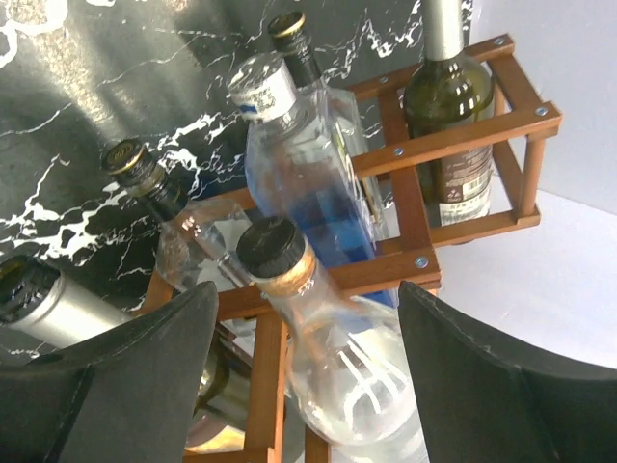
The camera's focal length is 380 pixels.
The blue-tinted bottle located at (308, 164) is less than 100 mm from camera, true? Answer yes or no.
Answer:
No
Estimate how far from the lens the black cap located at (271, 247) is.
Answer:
157 mm
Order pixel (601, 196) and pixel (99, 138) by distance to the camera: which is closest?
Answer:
Pixel (99, 138)
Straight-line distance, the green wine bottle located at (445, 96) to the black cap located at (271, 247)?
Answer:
224 mm
